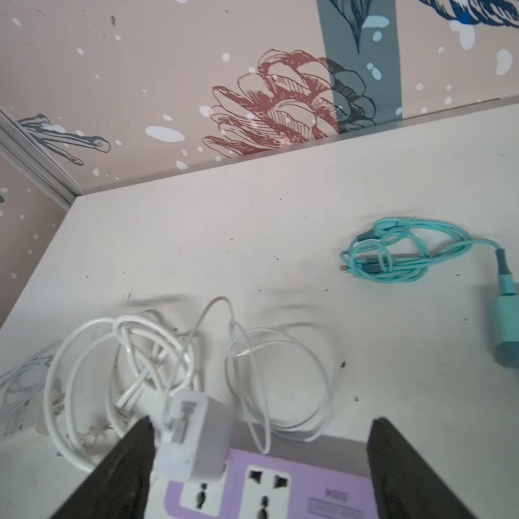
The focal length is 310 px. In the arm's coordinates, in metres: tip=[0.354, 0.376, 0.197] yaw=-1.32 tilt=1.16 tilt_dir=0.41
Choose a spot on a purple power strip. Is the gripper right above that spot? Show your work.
Purple power strip: at (331, 498)
Going straight down, the gripper lands at: (341, 482)
Error right in the image ≈ -0.007 m
Error up in the image ≈ -0.007 m
Image right, in the arm's axes = (cos(yaw), sin(yaw)) = (cos(-1.32), sin(-1.32)) = (0.248, -0.969)
Image up, in the arm's axes = (-sin(yaw), cos(yaw)) = (0.969, 0.248)
Move = error right · image right + error up · image up = -0.007 · (0.248, -0.969) + (-0.007) · (0.969, 0.248) = (-0.009, 0.005) m
Goal = tip + move = (0.354, 0.376) + (-0.009, 0.005) = (0.345, 0.381) m
Length of the move = √((-0.009)² + 0.005²) = 0.010 m
Lined up (within 0.02 m)? 0.010 < 0.02, so yes
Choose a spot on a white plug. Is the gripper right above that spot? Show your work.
White plug: at (191, 457)
Going straight down, the gripper lands at: (341, 482)
Error right in the image ≈ -0.084 m
Error up in the image ≈ 0.010 m
Image right, in the arm's axes = (cos(yaw), sin(yaw)) = (cos(-1.32), sin(-1.32)) = (0.248, -0.969)
Image up, in the arm's axes = (-sin(yaw), cos(yaw)) = (0.969, 0.248)
Move = error right · image right + error up · image up = -0.084 · (0.248, -0.969) + 0.010 · (0.969, 0.248) = (-0.011, 0.084) m
Goal = tip + move = (0.354, 0.376) + (-0.011, 0.084) = (0.343, 0.460) m
Length of the move = √((-0.011)² + 0.084²) = 0.085 m
Lined up (within 0.02 m)? 0.085 ≥ 0.02, so no
